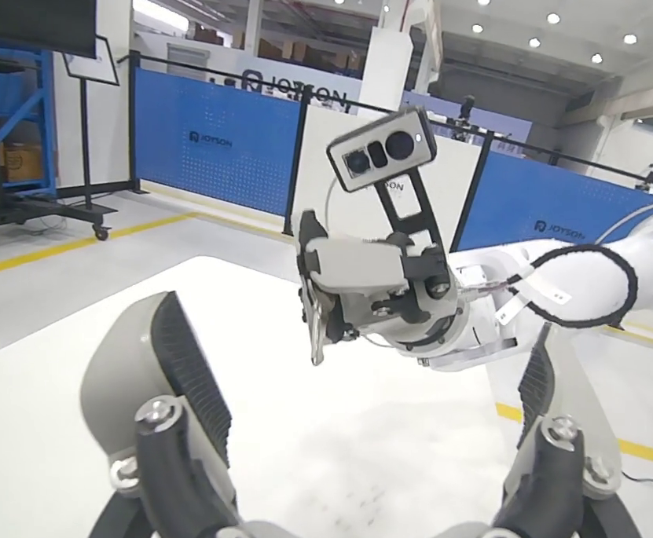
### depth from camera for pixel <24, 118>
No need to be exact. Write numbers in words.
two hundred seventy-two centimetres

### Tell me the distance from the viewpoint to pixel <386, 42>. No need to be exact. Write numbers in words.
four hundred thirty centimetres

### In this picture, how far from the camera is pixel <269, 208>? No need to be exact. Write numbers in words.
three hundred fifty-three centimetres

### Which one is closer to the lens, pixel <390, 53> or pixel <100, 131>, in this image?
pixel <100, 131>

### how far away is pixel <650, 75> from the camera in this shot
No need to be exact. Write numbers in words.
four hundred seventy-five centimetres

